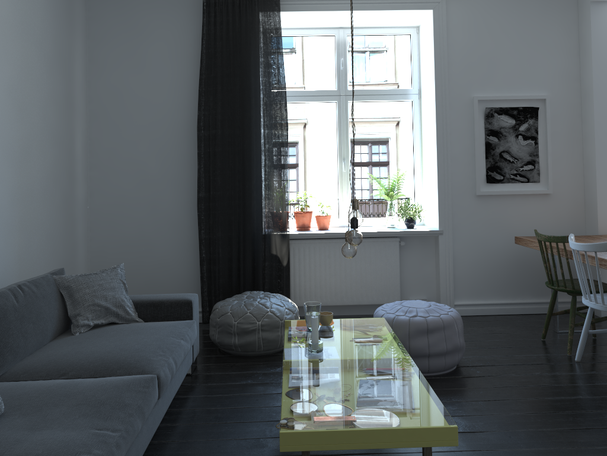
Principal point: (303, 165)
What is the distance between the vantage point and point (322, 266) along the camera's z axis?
468 centimetres

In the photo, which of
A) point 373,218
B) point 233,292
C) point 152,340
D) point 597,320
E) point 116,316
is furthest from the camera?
point 373,218

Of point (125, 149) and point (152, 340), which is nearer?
point (152, 340)

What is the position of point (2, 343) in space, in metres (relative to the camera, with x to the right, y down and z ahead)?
(-1.43, 0.84, 2.47)

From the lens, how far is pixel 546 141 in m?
4.73

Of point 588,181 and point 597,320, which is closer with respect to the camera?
point 597,320

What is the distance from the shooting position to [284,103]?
4578 mm

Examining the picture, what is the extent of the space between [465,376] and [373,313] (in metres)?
1.57

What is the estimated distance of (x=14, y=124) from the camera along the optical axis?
3.42 m

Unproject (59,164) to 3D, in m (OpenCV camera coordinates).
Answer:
(-1.90, -0.01, 4.07)

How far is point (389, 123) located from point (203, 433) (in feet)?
11.2

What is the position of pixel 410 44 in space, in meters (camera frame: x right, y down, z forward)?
(1.07, -1.22, 5.23)

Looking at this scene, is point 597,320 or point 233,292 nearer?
point 597,320

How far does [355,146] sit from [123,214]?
7.46 feet

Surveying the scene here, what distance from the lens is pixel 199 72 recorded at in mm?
4687

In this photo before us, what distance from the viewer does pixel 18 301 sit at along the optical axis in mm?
2682

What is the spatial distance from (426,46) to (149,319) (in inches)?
135

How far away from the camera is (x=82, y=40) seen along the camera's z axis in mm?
4565

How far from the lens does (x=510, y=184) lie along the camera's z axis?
4.72 meters

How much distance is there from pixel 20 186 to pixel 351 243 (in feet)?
7.82

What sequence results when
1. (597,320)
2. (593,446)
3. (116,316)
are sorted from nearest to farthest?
1. (593,446)
2. (116,316)
3. (597,320)

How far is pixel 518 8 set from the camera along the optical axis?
15.6 feet

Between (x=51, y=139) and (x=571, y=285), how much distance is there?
3.98 meters
